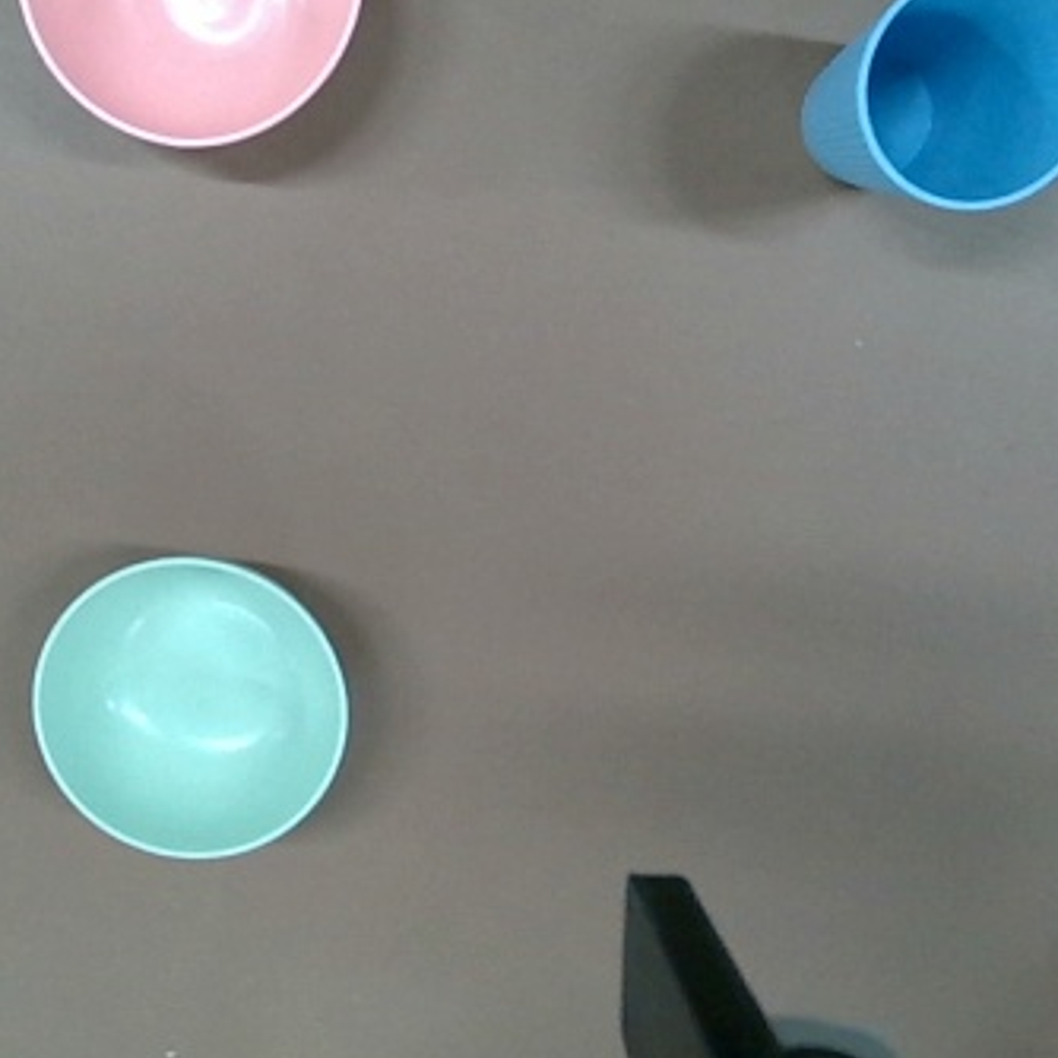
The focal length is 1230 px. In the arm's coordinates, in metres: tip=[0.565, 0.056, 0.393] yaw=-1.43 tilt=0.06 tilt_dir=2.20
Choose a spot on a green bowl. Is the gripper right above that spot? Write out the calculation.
Green bowl: at (191, 695)
Where the gripper would land: (368, 461)
Gap right in the image ≈ -0.084 m
Gap up in the image ≈ -0.111 m
Image right, in the arm's axes = (cos(yaw), sin(yaw)) = (cos(-1.43), sin(-1.43)) = (0.140, -0.990)
Image up, in the arm's axes = (-sin(yaw), cos(yaw)) = (0.990, 0.140)
Move = gap right · image right + gap up · image up = -0.084 · (0.140, -0.990) + (-0.111) · (0.990, 0.140) = (-0.122, 0.068) m
Target = tip + move = (0.565, 0.056) + (-0.122, 0.068) = (0.443, 0.124) m
Distance to move = √((-0.122)² + 0.068²) = 0.140 m
Lined up (within 0.02 m)? 0.140 ≥ 0.02, so no
